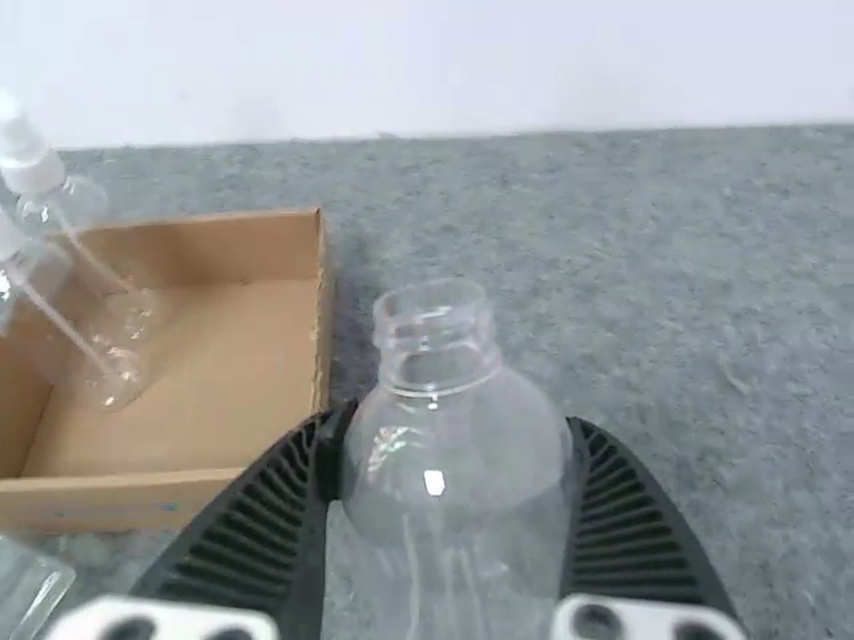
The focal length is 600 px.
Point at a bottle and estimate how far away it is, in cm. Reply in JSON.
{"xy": [458, 480], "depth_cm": 10.9}
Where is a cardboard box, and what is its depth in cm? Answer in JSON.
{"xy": [238, 354], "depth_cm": 34.8}
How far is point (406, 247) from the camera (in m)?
0.405
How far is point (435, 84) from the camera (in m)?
0.441
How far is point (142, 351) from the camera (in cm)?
35.0
